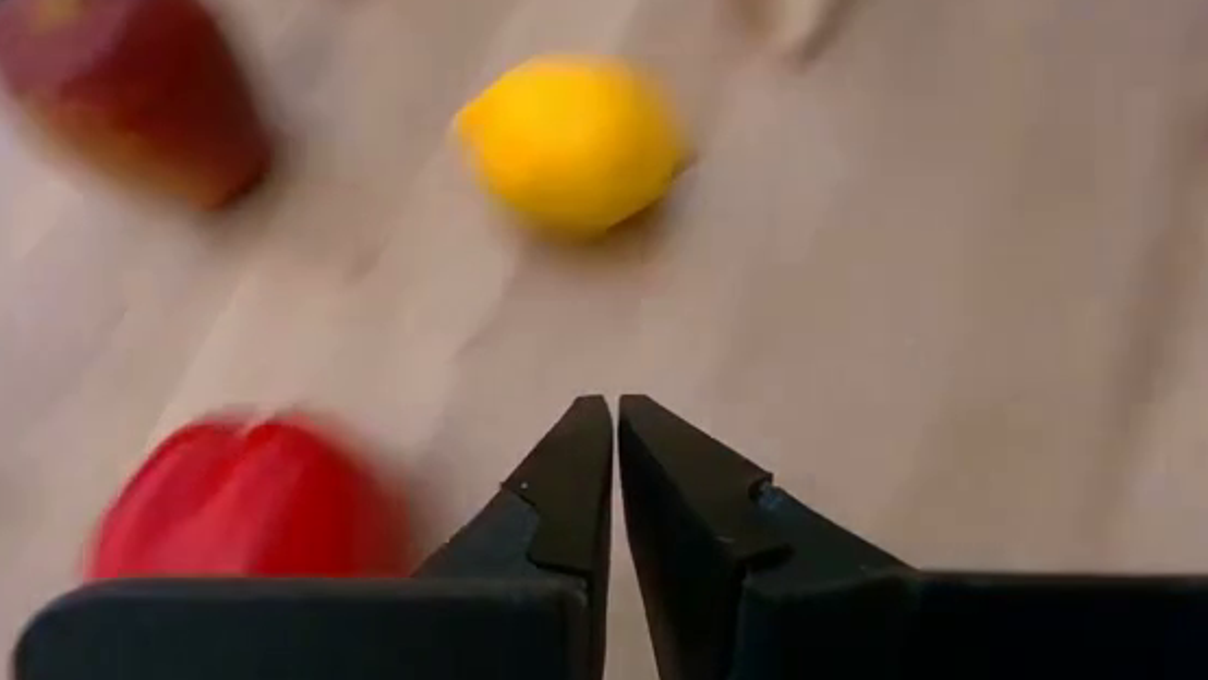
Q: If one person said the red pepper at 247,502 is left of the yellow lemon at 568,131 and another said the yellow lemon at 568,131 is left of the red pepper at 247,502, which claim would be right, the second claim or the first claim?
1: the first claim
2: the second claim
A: 1
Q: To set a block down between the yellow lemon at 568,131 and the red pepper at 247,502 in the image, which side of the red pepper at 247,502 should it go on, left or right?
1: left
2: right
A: 2
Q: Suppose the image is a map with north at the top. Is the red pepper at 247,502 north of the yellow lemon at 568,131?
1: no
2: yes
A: 1
